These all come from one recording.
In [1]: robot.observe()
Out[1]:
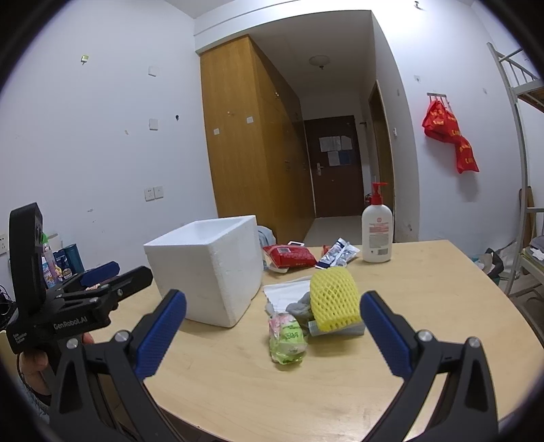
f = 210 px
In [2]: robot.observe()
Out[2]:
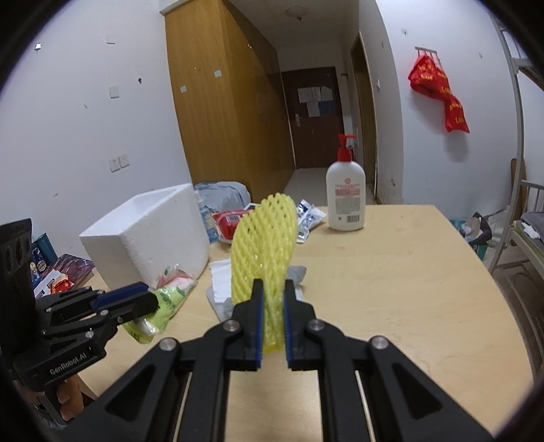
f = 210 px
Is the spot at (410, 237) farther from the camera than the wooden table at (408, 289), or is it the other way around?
spot at (410, 237)
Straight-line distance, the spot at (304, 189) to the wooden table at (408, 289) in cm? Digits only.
281
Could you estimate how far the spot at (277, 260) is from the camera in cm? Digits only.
12
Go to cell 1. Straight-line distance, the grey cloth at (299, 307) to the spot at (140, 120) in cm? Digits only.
155
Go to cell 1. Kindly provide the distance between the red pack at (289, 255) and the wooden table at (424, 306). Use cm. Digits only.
33
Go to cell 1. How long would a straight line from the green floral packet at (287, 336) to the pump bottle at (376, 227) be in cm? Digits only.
34
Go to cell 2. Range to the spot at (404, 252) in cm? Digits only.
33
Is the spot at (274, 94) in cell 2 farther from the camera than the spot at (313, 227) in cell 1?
No.
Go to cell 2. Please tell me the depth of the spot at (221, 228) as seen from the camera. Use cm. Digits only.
44
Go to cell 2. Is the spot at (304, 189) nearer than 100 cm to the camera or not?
No.
